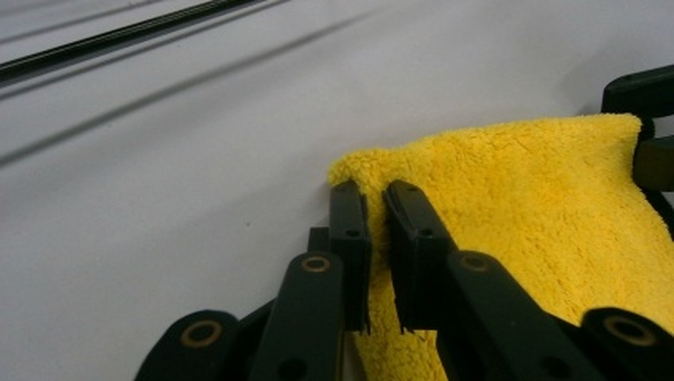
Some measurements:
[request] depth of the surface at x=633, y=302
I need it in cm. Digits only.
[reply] 11.7
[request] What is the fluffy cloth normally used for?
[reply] It is normally used for wiping, cleaning or drying things.
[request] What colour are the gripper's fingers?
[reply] The gripper's fingers are black.
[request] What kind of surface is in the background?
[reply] The background is a plain, pale grey or white surface.
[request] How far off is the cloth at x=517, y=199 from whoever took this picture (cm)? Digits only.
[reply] 11.6
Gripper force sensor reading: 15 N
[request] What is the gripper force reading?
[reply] 15 N
